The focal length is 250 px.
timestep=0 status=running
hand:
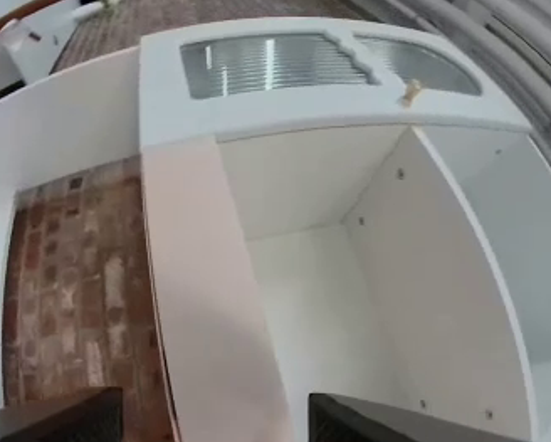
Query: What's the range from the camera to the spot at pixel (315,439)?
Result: about 7.0 cm
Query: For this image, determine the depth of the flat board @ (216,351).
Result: about 14.2 cm
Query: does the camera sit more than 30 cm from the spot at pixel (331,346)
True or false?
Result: true
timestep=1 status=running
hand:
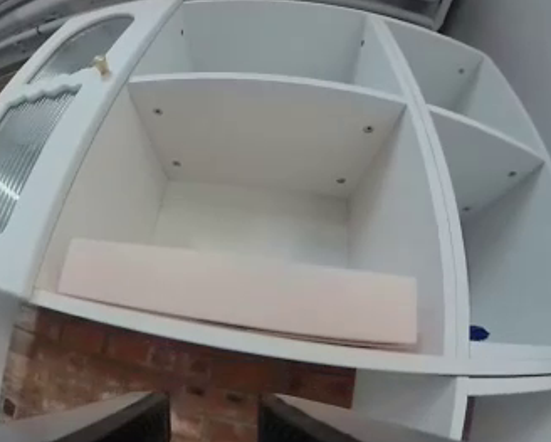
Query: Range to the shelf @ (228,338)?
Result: about 17.4 cm
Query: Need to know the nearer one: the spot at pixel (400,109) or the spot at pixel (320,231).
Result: the spot at pixel (400,109)
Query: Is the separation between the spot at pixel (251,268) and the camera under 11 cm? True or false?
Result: false
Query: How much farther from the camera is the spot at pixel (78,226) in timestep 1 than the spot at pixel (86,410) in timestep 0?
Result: 19.0 cm
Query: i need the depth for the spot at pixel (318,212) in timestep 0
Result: about 45.4 cm
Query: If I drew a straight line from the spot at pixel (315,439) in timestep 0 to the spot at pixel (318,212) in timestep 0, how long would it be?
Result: about 39.8 cm
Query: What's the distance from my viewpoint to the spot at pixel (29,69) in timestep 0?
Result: about 68.2 cm
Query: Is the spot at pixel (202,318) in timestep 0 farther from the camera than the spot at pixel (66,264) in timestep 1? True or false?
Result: false
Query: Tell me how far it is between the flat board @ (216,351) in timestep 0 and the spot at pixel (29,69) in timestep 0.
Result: about 129.3 cm
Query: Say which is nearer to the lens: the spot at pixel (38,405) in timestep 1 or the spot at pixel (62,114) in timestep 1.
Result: the spot at pixel (62,114) in timestep 1
